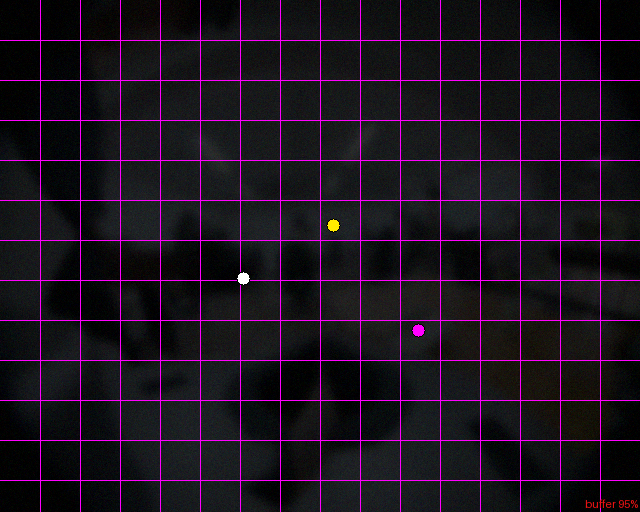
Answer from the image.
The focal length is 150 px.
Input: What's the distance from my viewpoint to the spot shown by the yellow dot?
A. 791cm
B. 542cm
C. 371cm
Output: B
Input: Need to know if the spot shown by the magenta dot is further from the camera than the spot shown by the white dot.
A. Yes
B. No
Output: A
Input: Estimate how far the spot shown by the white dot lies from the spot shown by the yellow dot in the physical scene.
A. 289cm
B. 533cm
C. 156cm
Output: B
